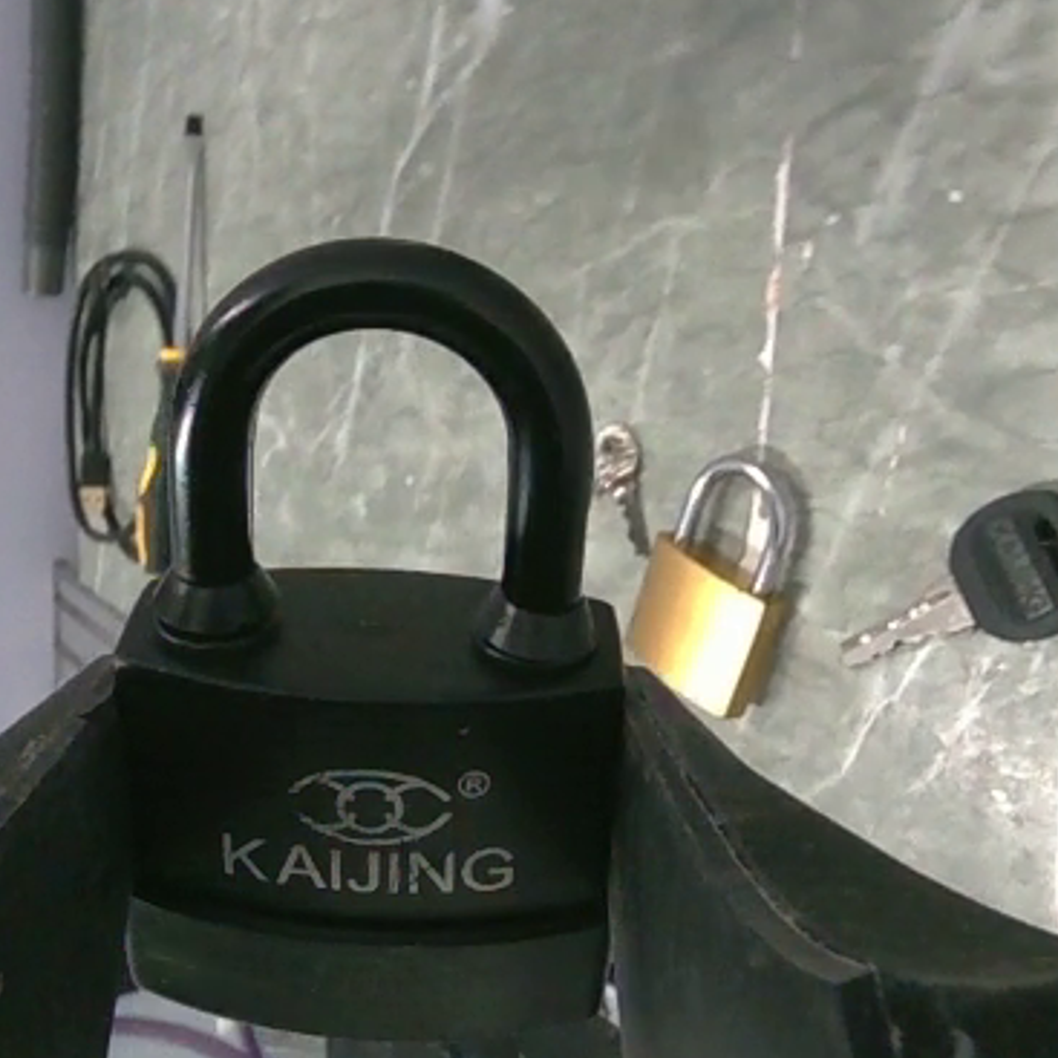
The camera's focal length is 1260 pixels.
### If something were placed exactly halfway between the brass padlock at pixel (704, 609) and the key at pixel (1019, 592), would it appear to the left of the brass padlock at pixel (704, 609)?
no

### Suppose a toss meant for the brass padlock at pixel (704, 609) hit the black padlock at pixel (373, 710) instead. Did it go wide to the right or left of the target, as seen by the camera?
left

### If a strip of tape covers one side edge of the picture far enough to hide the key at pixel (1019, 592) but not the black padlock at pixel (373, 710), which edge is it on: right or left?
right

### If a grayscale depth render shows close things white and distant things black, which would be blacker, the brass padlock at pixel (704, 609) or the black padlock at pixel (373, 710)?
the brass padlock

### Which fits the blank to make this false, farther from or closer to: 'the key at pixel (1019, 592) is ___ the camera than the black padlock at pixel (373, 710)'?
closer to

